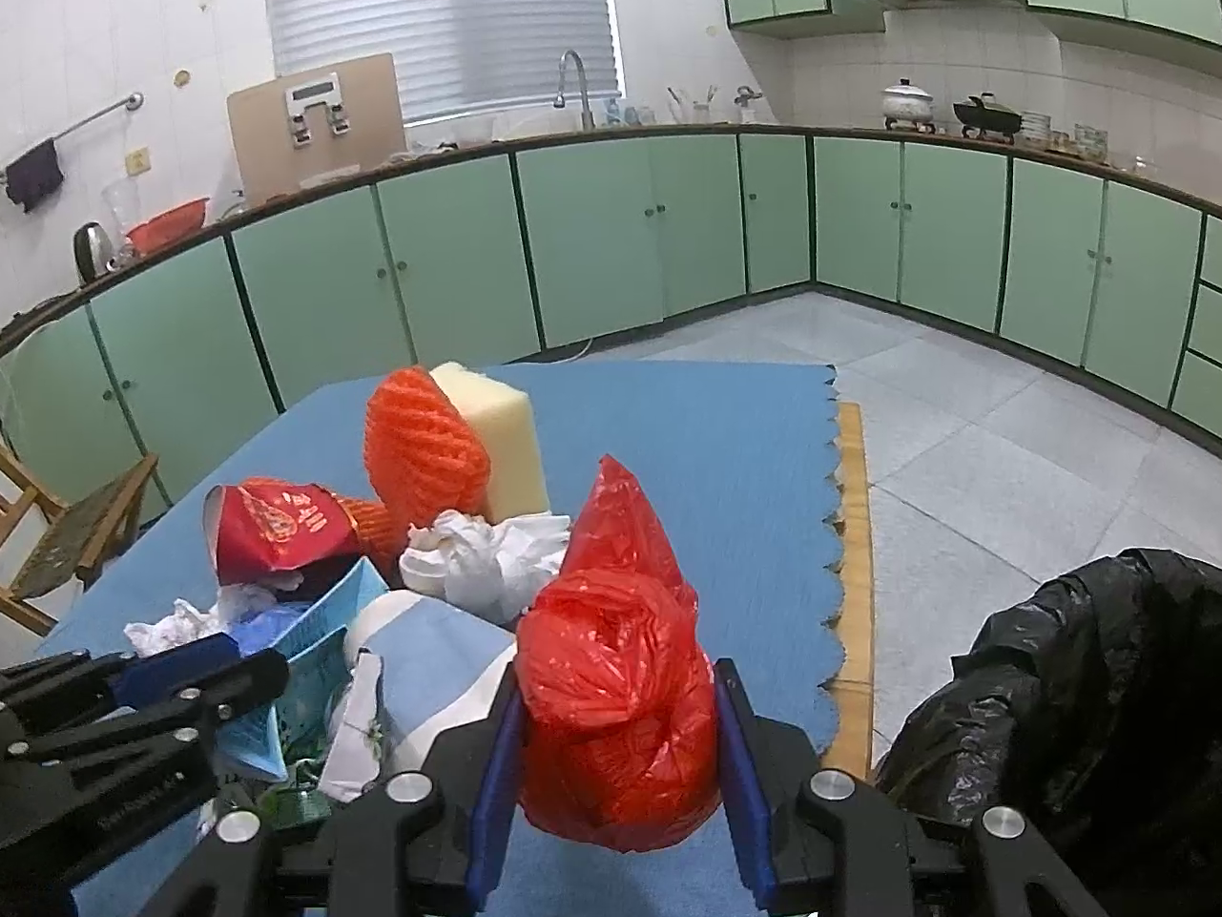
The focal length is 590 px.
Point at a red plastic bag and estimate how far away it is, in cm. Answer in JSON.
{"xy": [620, 756], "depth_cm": 9.5}
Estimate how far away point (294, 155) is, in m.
1.306
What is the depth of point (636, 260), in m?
1.902
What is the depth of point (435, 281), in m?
1.585
